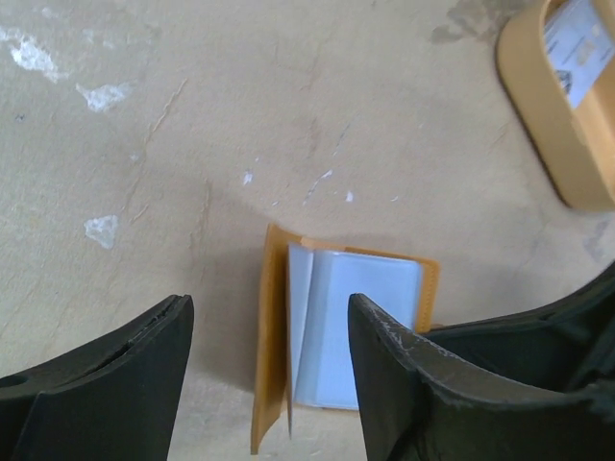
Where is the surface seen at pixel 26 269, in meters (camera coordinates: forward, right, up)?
(0.194, -0.137, -0.019)

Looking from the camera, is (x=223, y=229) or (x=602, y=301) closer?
(x=602, y=301)

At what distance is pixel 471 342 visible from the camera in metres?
0.232

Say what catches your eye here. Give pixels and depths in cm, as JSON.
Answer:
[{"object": "card", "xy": [577, 48], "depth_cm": 33.1}]

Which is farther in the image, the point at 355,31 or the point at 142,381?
the point at 355,31

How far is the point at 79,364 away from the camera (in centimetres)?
8.0

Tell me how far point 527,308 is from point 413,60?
0.221 metres

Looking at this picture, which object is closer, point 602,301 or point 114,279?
point 602,301

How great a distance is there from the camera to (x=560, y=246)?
372 mm

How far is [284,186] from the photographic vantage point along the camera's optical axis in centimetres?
25.5

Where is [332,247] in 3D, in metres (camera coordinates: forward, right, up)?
(0.269, 0.016, -0.011)

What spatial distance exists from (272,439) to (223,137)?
0.602 ft

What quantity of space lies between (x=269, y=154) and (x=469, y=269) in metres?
0.181

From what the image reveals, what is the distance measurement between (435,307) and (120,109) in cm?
24.6

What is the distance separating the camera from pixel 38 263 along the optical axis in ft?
0.643

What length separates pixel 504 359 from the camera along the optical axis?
22.2cm

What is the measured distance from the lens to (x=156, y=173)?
0.222 metres

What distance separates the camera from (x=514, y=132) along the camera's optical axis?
34.8 cm
